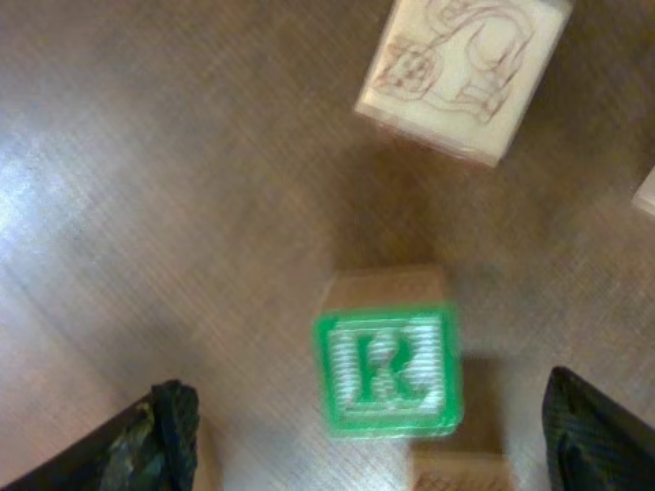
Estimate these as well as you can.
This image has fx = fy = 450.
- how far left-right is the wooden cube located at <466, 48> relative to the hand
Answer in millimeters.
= 22 right
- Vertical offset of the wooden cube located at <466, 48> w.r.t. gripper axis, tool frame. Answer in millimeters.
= 69 up
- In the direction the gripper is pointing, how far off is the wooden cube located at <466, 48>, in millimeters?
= 21
